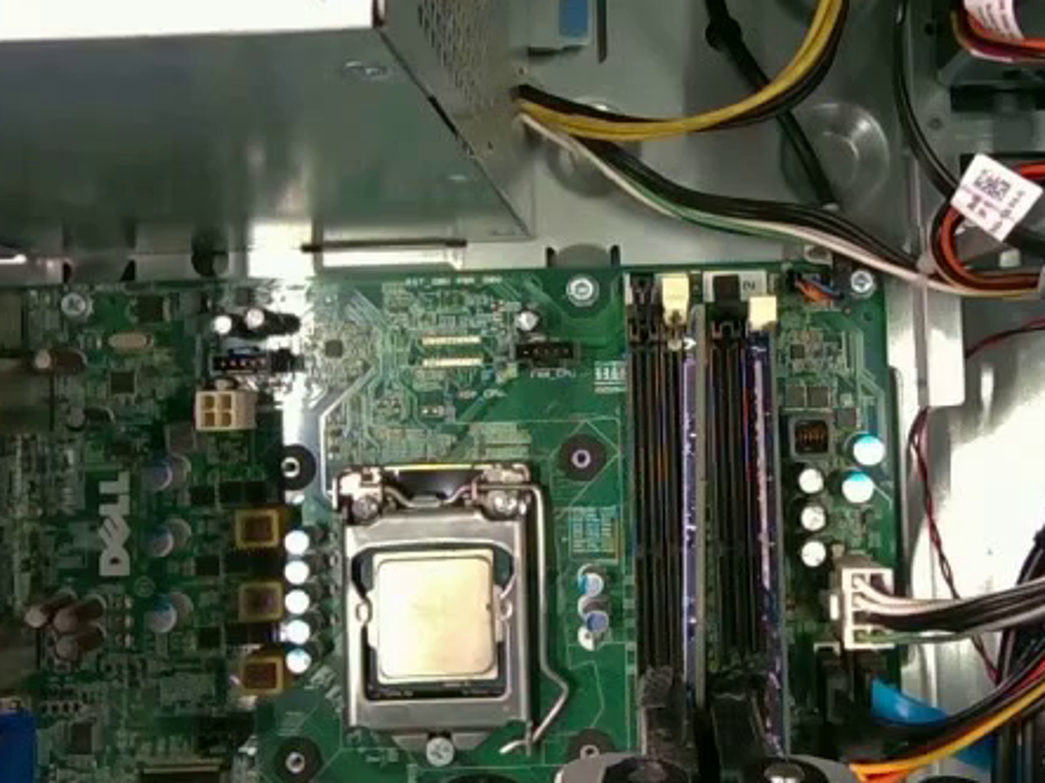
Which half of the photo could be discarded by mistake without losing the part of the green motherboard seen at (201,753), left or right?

Right.

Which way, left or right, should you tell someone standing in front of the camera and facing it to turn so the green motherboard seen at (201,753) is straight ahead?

Right.

